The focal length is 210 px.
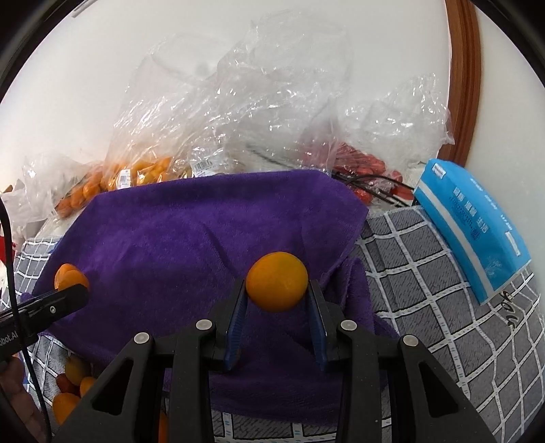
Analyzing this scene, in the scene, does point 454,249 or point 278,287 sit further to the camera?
point 454,249

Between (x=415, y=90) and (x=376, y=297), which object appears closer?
(x=376, y=297)

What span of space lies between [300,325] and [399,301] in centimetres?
8.4

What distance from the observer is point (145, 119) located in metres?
0.249

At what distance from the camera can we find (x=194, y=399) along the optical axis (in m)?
0.041

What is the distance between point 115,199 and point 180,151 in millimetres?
117

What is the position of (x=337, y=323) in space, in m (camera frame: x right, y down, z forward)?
(0.026, 0.039, 0.081)

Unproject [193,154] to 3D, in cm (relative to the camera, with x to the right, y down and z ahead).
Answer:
(-11.0, -10.4, 25.2)

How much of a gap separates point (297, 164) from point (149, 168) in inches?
8.60

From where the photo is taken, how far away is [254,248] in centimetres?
18.7

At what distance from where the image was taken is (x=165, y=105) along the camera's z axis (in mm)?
247

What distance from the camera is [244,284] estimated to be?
0.111m

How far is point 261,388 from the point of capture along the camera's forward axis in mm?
80

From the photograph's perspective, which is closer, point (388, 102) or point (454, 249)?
point (454, 249)

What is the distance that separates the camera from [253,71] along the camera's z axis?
16.9 centimetres

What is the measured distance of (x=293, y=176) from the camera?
0.723 feet

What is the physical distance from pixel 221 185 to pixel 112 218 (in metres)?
0.166
